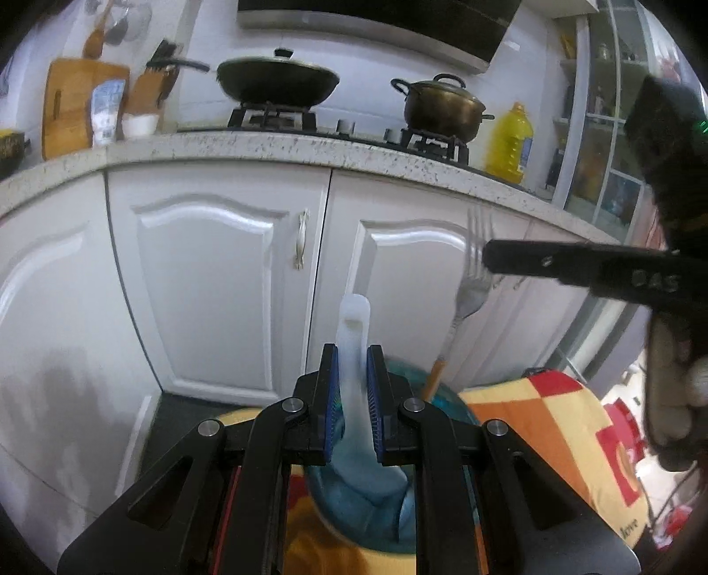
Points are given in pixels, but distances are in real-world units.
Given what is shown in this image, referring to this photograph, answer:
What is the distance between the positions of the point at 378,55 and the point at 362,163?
0.723m

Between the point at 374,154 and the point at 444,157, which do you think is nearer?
the point at 374,154

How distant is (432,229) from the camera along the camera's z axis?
49.5 centimetres

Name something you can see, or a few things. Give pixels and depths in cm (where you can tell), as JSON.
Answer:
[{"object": "pot", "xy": [443, 106], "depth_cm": 55.3}, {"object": "counter", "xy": [283, 147], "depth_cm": 36.2}, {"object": "wok", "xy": [278, 82], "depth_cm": 46.5}, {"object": "blue container", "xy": [446, 398], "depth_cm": 17.0}, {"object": "white spoon", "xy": [354, 354], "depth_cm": 11.6}, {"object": "fork", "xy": [472, 300]}]

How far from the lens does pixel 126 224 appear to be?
0.397m

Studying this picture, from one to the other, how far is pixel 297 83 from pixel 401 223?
0.410m

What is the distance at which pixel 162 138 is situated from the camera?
0.313 metres

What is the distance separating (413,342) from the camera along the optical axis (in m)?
0.651

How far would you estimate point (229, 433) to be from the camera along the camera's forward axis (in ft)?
0.229

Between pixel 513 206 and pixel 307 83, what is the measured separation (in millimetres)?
527

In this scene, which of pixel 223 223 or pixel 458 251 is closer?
pixel 223 223

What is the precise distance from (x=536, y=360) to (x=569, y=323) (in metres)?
0.189

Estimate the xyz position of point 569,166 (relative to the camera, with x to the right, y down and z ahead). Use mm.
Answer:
(887, -500, 750)

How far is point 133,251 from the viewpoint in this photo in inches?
16.99

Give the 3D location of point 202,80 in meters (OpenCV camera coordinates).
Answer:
(-0.540, -0.762, 0.660)

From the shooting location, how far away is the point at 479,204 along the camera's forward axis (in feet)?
1.535

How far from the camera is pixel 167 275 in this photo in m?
0.474

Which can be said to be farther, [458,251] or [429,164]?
[458,251]
